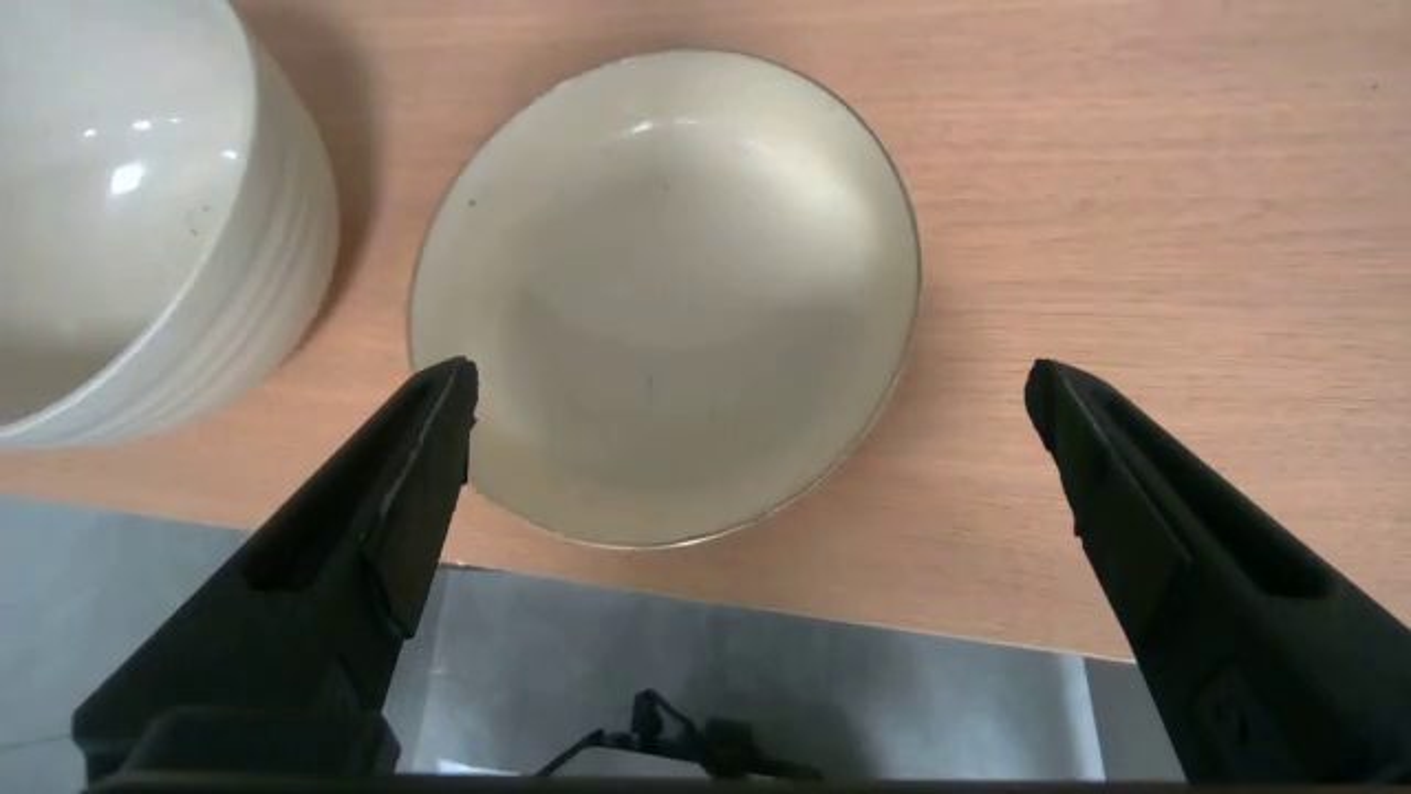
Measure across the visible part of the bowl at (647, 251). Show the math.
Actual size ≈ 14.9 cm
Edges: (564, 85), (775, 507)
Size in pixels = √((775 - 564)² + (507 - 85)²) = 472 px
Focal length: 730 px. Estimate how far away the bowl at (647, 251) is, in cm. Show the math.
Distance = focal length × actual size / size in pixels = 730 × 14.9 / 472 = 23.0 cm
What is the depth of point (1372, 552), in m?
0.17
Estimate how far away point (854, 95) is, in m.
0.24
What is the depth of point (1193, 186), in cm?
20.2
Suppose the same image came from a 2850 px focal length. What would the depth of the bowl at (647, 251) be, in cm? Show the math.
Distance = focal length × actual size / size in pixels = 2850 × 14.9 / 472 = 90.0 cm
